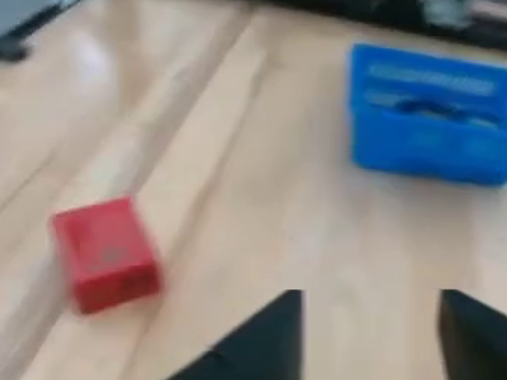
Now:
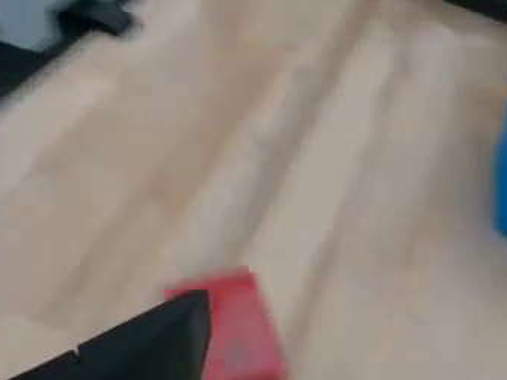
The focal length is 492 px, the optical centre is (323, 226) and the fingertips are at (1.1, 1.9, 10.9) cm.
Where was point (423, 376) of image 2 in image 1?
[293, 272]
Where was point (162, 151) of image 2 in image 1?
[55, 137]
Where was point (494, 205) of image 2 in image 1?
[351, 147]
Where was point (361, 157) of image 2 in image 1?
[237, 126]
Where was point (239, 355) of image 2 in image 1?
[115, 255]
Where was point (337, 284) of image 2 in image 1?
[214, 213]
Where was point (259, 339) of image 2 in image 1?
[134, 243]
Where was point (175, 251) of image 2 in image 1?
[68, 203]
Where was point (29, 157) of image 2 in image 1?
out of view
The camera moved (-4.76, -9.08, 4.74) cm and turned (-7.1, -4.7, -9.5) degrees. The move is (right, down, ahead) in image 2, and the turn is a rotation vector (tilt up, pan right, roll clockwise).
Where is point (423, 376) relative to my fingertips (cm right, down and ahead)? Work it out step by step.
Match in image 1: (293, 272)
Lens distortion: small
With the camera's turn undone = (293, 272) rotated by (7.1, 4.7, 9.5) degrees = (331, 209)
Shift in y = 209 - 376 = -167 px
Pixels from centre = 209 - 226 = -17 px
Depth = (focal length * move down - pixels from centre * move ahead) / shift = (492 * (-9.08) - (-17) * 4.74) / (-167) = (-4467.36 - (-80.58)) / (-167) = -4386.78 / (-167) = 26.3 cm
Right of the camera = (x - centre x) * depth / focal length = (423 - 323) * 26.3 / 492 = 5.3 cm
Down from the camera = (y - centre y) * depth / focal length = (376 - 226) * 26.3 / 492 = 8.0 cm
From the fingertips = (right, down, depth) - fingertips = (5.3, 8.0, 26.3) - (1.1, 1.9, 10.9) = (4.2, 6.1, 15.4) cm
Would the fingertips close on that exact spot? no
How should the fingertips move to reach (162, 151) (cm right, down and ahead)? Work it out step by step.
Match in image 1: (55, 137)
Lens distortion: small
With the camera's turn undone = (55, 137) rotated by (7.1, 4.7, 9.5) degrees = (120, 37)
Shift in y = 37 - 151 = -114 px
Pixels from centre = 37 - 226 = -189 px
Depth = (focal length * move down - pixels from centre * move ahead) / shift = (492 * (-9.08) - (-189) * 4.74) / (-114) = (-4467.36 - (-895.86)) / (-114) = -3571.5 / (-114) = 31.3 cm
Right of the camera = (x - centre x) * depth / focal length = (162 - 323) * 31.3 / 492 = -10.2 cm
Down from the camera = (y - centre y) * depth / focal length = (151 - 226) * 31.3 / 492 = -4.8 cm
From the fingertips = (right, down, depth) - fingertips = (-10.2, -4.8, 31.3) - (1.1, 1.9, 10.9) = (-11.3, -6.7, 20.4) cm
Would the fingertips close on that exact spot? no
